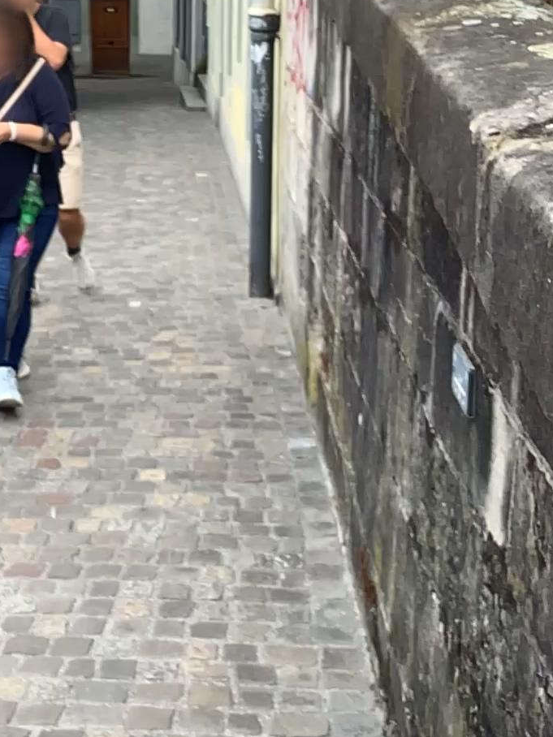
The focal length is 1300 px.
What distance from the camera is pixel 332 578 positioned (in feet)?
10.9

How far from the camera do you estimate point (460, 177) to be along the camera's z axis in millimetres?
1415

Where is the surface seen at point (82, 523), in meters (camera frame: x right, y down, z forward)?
(-0.54, 0.44, 3.62)

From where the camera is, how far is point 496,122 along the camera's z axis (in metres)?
1.39

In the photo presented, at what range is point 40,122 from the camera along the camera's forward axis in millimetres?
4553

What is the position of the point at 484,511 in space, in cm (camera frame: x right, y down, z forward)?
(26, 18, 163)

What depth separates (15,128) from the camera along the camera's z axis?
450cm

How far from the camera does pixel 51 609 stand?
3106 millimetres

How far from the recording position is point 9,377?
4559 mm

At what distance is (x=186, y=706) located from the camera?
2.68 m

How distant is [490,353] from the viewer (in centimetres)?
129

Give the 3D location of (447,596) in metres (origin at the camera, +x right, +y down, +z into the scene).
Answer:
(0.24, 0.32, 1.84)
